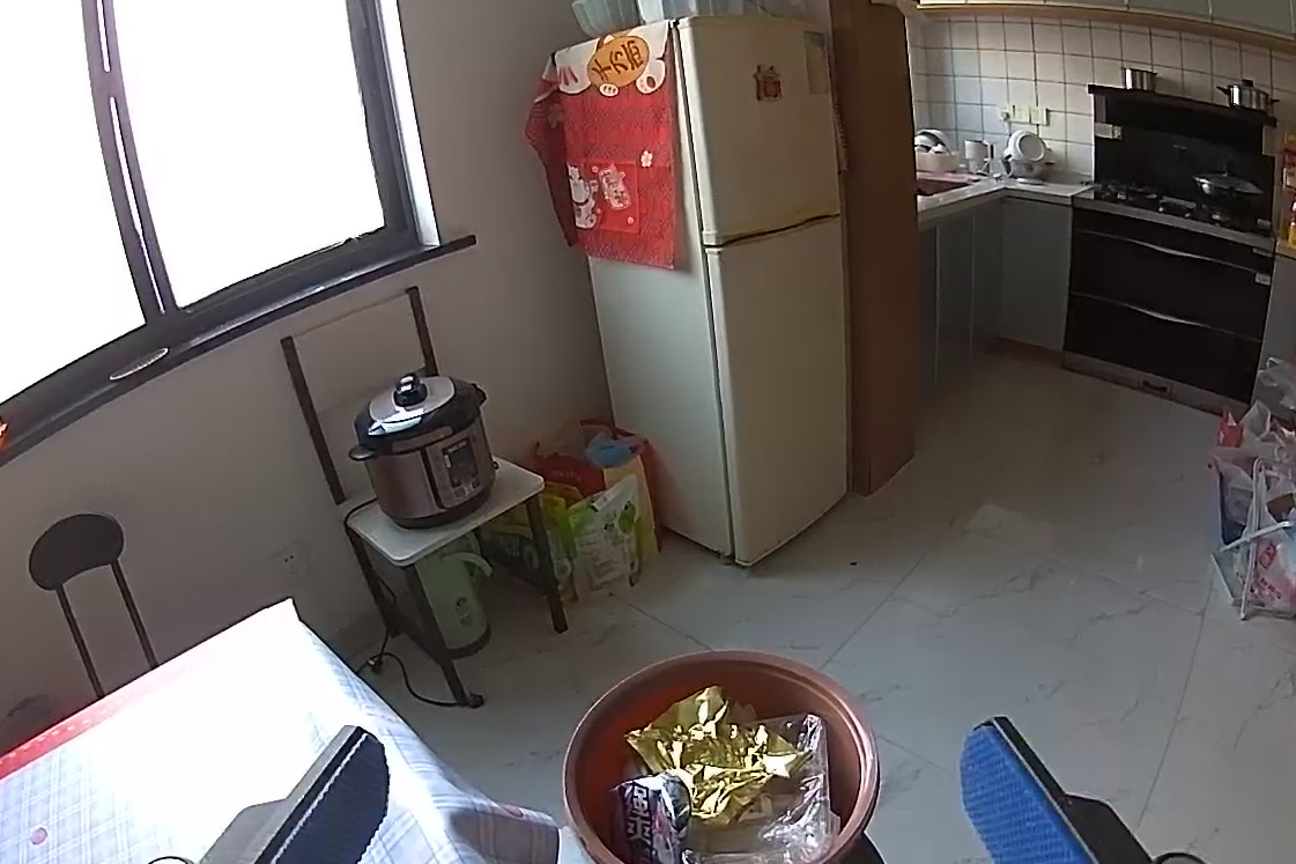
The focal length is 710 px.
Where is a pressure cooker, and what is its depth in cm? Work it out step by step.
Position in the image: (427, 455)
Endpoints: (410, 373), (432, 527)
Span in pixels = √((432 - 410)² + (527 - 373)²) = 156 px
Real span ≈ 32.5 cm
Depth = focal length · real span / span in pixels = 710 · 32.5 / 156 = 147.9 cm
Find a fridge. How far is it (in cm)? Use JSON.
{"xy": [756, 275], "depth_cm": 153.3}
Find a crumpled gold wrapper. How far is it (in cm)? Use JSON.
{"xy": [721, 755], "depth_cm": 60.1}
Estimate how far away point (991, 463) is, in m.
2.234
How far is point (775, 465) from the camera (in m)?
1.812
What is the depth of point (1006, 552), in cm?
183.1
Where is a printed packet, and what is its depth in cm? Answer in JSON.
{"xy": [652, 825], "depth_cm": 54.4}
